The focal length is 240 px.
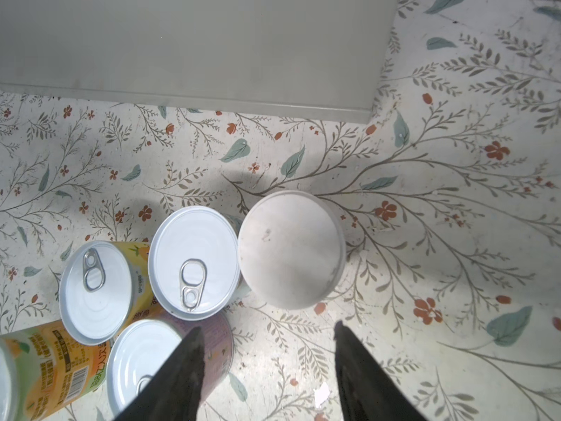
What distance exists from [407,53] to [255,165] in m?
0.17

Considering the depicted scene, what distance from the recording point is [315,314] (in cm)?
20.2

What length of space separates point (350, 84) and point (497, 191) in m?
0.14

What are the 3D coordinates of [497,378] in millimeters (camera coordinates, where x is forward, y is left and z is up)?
(170, -148, -107)

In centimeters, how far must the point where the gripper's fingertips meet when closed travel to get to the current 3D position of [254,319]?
12.8

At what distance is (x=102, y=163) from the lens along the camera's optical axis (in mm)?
280

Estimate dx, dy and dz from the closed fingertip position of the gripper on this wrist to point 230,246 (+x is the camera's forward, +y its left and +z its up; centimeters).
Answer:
(6.9, 3.1, 2.5)

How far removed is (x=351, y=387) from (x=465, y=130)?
0.674 feet

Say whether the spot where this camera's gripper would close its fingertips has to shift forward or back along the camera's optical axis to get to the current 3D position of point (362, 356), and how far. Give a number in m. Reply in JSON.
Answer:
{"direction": "back", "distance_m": 0.020}

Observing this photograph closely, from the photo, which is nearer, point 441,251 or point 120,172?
point 441,251

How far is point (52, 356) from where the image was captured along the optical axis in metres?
0.19

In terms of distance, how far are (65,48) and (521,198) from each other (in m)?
0.39

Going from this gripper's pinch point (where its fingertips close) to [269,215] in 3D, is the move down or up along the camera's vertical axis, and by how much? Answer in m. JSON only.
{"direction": "up", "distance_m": 0.045}

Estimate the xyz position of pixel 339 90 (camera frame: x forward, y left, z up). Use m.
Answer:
(0.178, -0.044, 0.085)

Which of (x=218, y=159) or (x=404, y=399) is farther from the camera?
(x=218, y=159)

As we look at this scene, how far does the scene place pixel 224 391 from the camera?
0.21 metres

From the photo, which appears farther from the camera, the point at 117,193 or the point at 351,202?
the point at 117,193

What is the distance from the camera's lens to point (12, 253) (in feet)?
0.97

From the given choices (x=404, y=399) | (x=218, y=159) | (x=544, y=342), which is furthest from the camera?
(x=218, y=159)

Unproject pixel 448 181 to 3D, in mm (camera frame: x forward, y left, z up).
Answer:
(192, -133, 22)

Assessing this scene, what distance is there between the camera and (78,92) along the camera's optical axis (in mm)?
285

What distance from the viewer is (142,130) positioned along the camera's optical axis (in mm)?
273

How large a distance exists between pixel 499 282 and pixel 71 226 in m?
0.43

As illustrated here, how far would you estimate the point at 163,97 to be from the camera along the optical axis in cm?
24.9

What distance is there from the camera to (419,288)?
187 millimetres

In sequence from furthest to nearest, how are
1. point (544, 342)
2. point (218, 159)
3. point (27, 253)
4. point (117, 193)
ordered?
point (27, 253), point (117, 193), point (218, 159), point (544, 342)

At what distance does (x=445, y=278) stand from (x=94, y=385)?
0.34 m
